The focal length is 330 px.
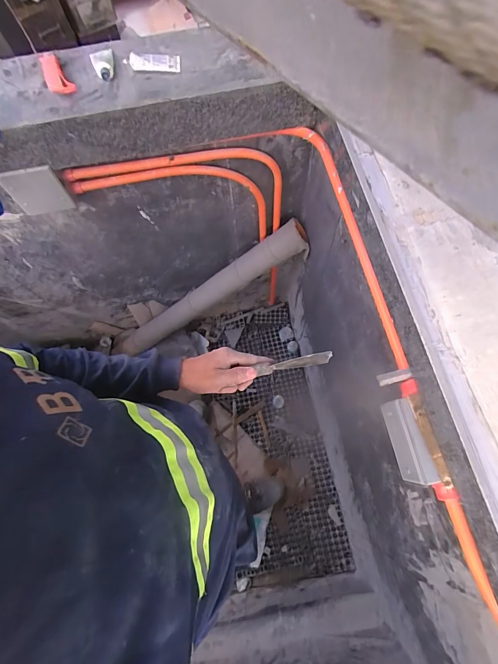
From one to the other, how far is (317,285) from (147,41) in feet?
2.51

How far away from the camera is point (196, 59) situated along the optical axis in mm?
685

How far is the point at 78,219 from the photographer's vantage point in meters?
0.90

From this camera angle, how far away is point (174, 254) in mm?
1180

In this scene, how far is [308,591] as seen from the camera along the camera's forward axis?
118.5 cm

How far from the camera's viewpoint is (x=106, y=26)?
171.4cm

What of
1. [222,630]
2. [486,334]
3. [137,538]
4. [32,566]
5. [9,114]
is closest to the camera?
[32,566]

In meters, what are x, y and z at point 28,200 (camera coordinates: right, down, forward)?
(-0.503, -0.301, 0.751)

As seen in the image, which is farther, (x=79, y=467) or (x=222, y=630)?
(x=222, y=630)

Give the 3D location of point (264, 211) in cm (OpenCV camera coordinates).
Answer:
(4.7, -37.5, 103.4)

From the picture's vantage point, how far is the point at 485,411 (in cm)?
43.0

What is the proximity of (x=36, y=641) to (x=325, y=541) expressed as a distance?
1427 mm

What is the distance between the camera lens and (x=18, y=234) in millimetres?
915

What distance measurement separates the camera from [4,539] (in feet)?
0.55

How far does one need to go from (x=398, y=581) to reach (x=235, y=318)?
1227 millimetres

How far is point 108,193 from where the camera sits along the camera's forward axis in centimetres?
86.1

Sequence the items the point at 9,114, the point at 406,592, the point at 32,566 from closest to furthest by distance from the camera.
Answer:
the point at 32,566 → the point at 9,114 → the point at 406,592

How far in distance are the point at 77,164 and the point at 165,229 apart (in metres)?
0.36

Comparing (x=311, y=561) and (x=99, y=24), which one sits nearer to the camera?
(x=311, y=561)

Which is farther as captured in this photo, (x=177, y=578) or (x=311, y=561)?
(x=311, y=561)

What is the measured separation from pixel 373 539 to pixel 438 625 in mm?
347

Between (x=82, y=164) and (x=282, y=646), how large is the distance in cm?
142.7

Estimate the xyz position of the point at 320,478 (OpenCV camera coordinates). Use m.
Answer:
(0.301, 0.618, 1.391)
